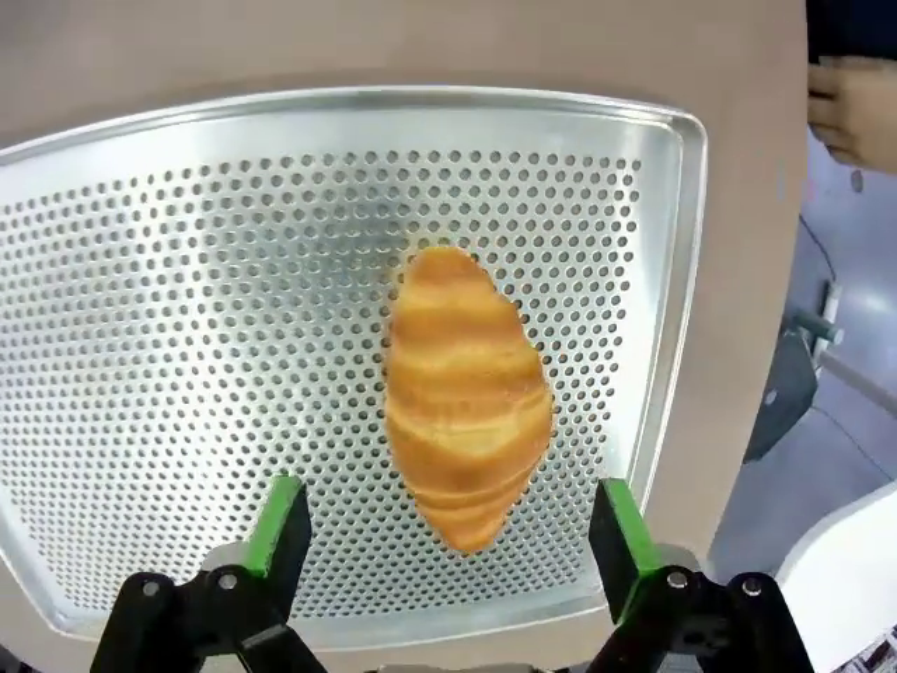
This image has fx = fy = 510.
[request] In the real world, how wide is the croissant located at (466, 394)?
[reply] Approximately 7 centimeters
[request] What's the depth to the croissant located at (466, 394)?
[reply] Approximately 18 centimeters
